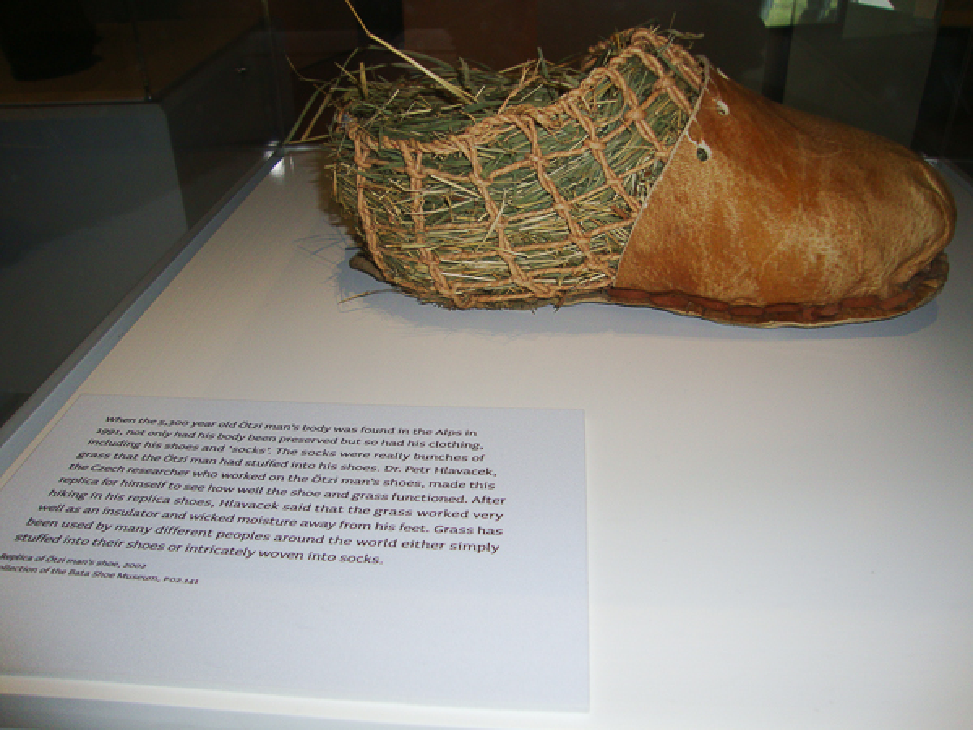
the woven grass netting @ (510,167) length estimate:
17 cm
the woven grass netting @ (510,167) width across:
12 cm
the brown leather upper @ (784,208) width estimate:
9 cm
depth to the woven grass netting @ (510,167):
49 cm
